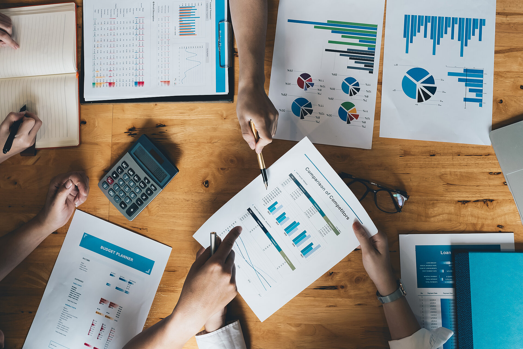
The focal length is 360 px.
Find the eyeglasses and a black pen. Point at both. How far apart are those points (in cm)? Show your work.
Eyeglasses: at (379, 193), depth: about 69.0 cm
Black pen: at (260, 156), depth: about 64.5 cm
Difference in the image plane: about 23.6 cm
Depth difference = 69.0 - 64.5 = 4.5 cm
Straight-line distance = sqrt(difference in the image plane^2 + depth difference^2) = sqrt(23.6^2 + 4.5^2) = 24.0 cm
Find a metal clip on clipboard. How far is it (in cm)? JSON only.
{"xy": [225, 43], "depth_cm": 70.0}
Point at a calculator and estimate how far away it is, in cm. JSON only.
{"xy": [137, 177], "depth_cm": 69.2}
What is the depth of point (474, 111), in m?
0.693
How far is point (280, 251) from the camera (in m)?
0.676
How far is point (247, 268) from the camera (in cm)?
67.9
